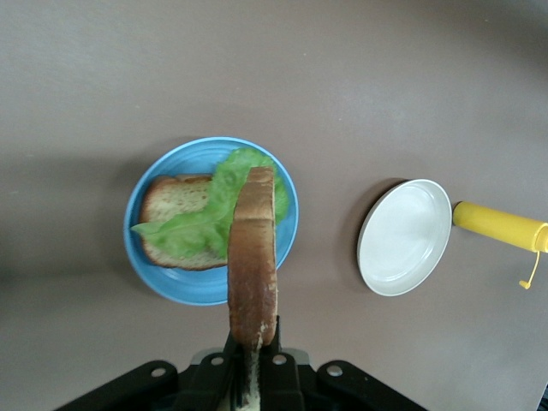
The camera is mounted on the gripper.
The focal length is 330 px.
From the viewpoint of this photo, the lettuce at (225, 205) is 13.9 inches away.
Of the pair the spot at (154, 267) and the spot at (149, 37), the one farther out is the spot at (154, 267).
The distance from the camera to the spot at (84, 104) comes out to 12.0 inches.
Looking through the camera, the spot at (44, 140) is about 11.7 inches away.
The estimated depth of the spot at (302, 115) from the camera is 16.1 inches.
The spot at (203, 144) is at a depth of 13.5 inches.
